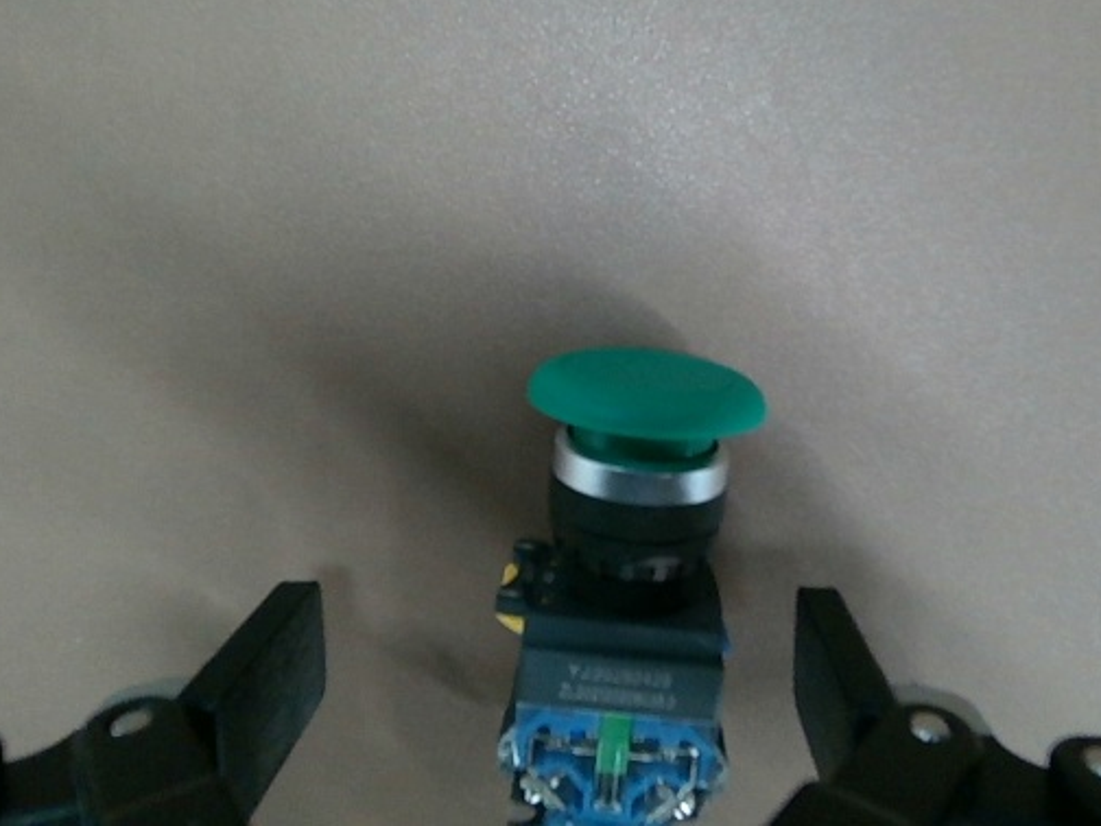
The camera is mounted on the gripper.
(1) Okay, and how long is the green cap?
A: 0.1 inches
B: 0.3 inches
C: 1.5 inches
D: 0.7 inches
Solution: C: 1.5 inches
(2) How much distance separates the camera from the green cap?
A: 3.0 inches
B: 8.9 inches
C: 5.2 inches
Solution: C: 5.2 inches
